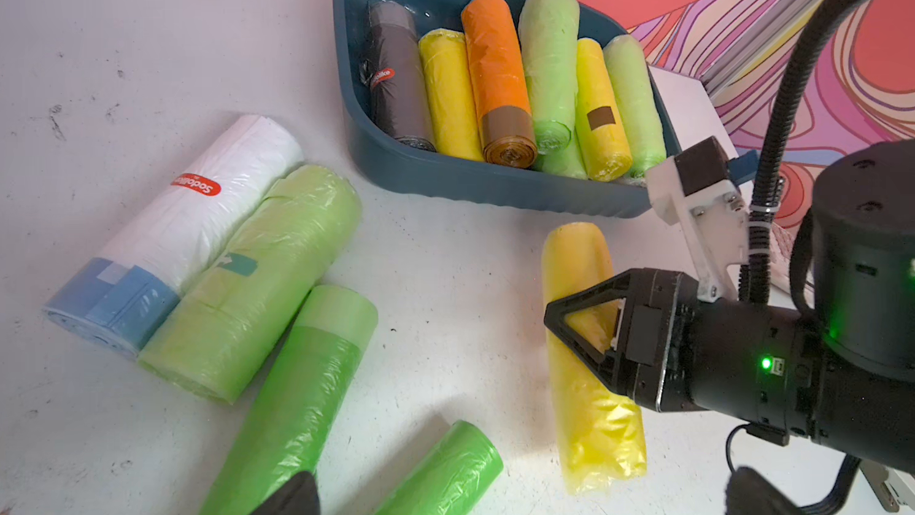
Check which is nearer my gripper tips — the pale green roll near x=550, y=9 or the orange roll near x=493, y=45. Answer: the orange roll
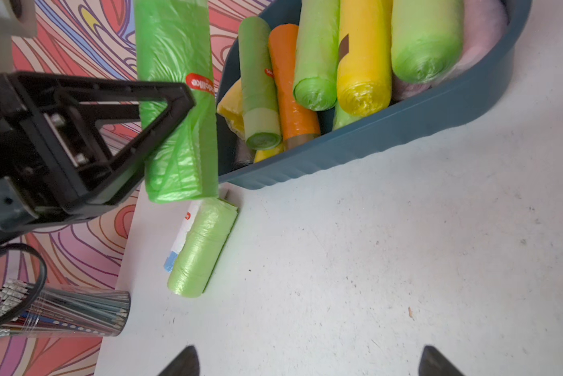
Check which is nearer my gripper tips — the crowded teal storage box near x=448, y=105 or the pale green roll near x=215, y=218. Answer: the crowded teal storage box
